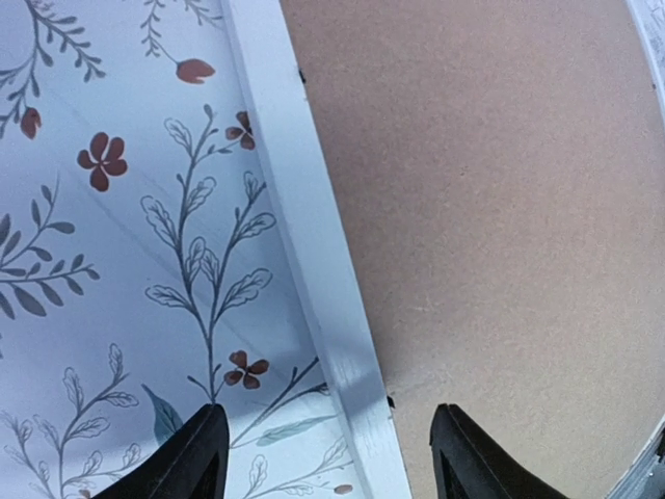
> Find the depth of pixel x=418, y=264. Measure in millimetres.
121 mm.
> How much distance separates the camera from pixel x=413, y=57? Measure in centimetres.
11.5 cm.
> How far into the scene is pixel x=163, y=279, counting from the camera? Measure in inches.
3.9 in.
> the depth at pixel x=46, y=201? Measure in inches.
3.3 in.
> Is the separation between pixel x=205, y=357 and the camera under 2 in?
No.
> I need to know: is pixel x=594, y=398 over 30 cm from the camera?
No.
